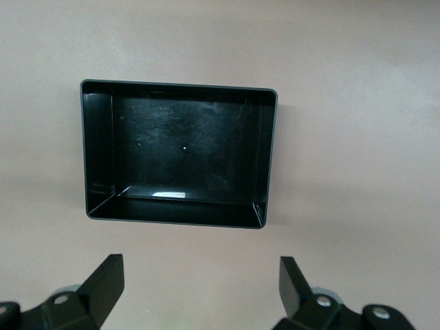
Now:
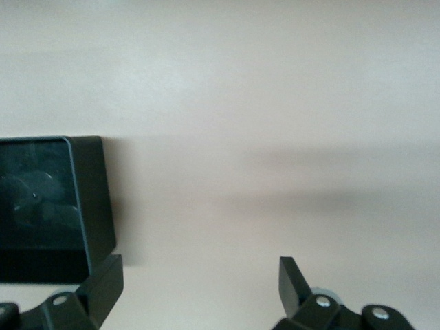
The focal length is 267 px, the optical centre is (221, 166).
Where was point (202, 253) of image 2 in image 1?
[65, 180]
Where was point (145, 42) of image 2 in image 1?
out of view
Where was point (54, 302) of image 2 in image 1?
on the gripper
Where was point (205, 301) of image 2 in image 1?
[63, 225]
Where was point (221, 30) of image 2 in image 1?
out of view
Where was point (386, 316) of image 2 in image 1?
on the gripper
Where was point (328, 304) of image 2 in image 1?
on the gripper
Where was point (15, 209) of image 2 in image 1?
out of view
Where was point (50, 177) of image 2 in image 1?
out of view
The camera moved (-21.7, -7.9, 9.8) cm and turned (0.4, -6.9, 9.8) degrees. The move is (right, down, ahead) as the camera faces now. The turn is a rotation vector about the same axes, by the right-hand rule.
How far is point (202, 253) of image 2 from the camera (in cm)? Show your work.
Same point in image 1: (65, 180)
Lens distortion: small
Corrected for the turn = (65, 180) rotated by (-0.4, 6.9, -9.8) degrees = (110, 203)
Disparity in x = 110 − 202 = -92 px
Pixels from centre = 110 − 221 = -111 px
Depth = (focal length × move right − pixels from centre × move ahead) ÷ disparity = (267 × (-21.7) − (-111) × 9.8) ÷ (-92) = (-5793.9 − (-1087.8)) ÷ (-92) = -4706.1 ÷ (-92) = 51.2 cm
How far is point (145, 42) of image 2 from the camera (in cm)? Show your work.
Same point in image 1: out of view, so can't triangulate
Depth by eye ≈ 43.4 cm
